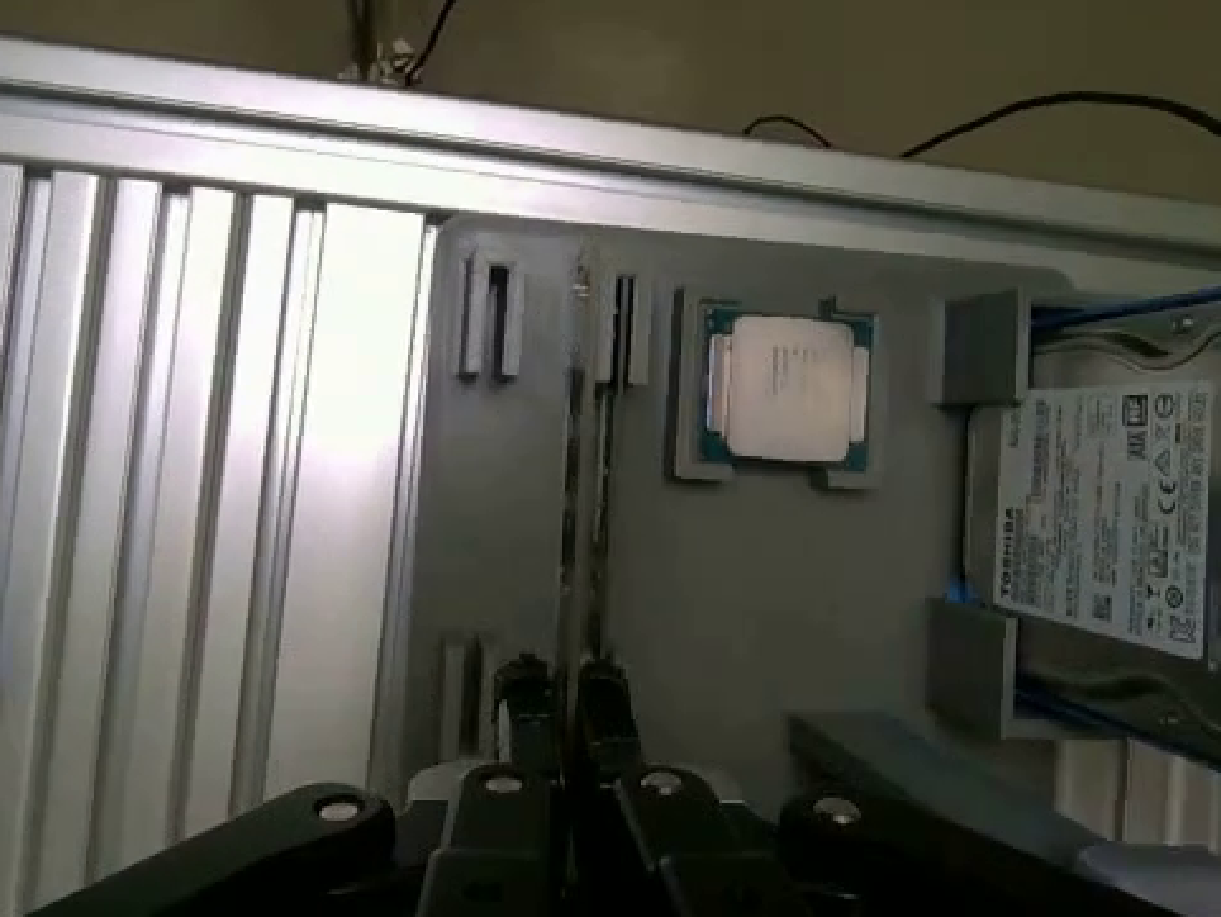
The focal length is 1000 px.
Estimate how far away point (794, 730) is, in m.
0.297
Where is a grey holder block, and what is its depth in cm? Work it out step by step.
Pixel: (981, 368)
Edge pixels: (981, 295), (981, 404)
Apparent size = 404 - 295 = 109 px
Physical size ≈ 3.2 cm
Depth = focal length * physical size / apparent size = 1000 * 3.2 / 109 = 29.4 cm
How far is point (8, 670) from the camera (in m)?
0.285
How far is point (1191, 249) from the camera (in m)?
0.330
